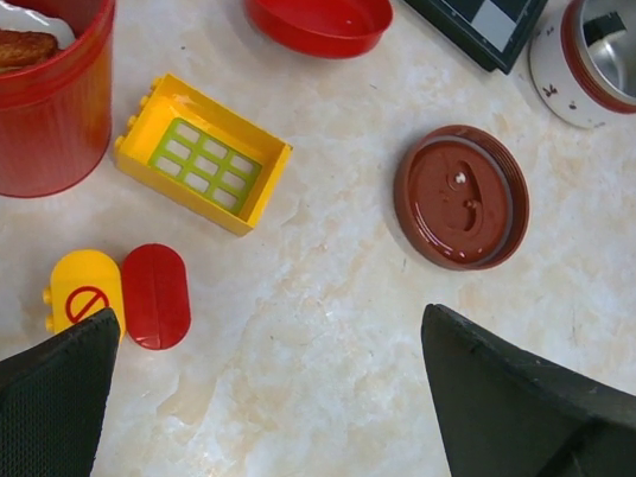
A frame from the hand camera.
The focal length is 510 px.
Prompt: How far away does the surface at (322, 140) sit from the point where this was shot?
A) 226 millimetres
B) 687 millimetres
C) 394 millimetres
Response: C) 394 millimetres

Prompt: Say the depth of the surface at (239, 428).
A) 329 millimetres
B) 630 millimetres
Response: A) 329 millimetres

Prompt: From where this photo was taken, how far away is the surface at (427, 16)?
A) 450 millimetres
B) 251 millimetres
Response: A) 450 millimetres

Prompt: Where along the depth axis is the surface at (355, 326), counting from the camera?
A) 819 millimetres
B) 375 millimetres
Response: B) 375 millimetres

Prompt: Tell me the distance from the viewpoint to the surface at (311, 335).
A) 219 millimetres
B) 361 millimetres
C) 81 millimetres
D) 133 millimetres
Response: B) 361 millimetres

